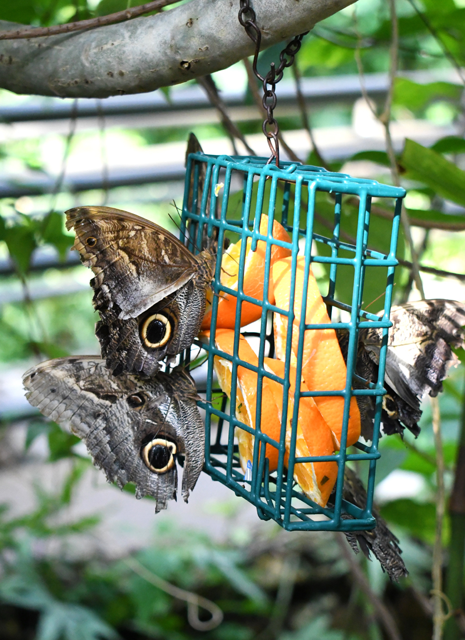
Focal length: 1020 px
**Question:** How long is the orange fruit wedge seen at (314, 348), measured along its longest visible side? No need to be exact.
**Answer:** I'd put the orange fruit wedge seen at (314, 348) at 3 inches.

**Question:** Tell me how long the gray owl butterfly seen at (125, 421) is, end to end. No need to be exact.
**Answer:** I make the gray owl butterfly seen at (125, 421) about 3 inches.

**Question:** Need depth of the gray owl butterfly seen at (125, 421) from the camera. No need to be exact.
**Answer:** The camera is 16 inches from the gray owl butterfly seen at (125, 421).

**Question:** what is distance between the orange fruit wedge seen at (314, 348) and the gray owl butterfly seen at (125, 421)
No need to be exact.
**Answer:** Approximately 3 inches.

**Question:** How far is the orange fruit wedge seen at (314, 348) from me, looking through this camera? No need to be exact.
**Answer:** It's about 14 inches away.

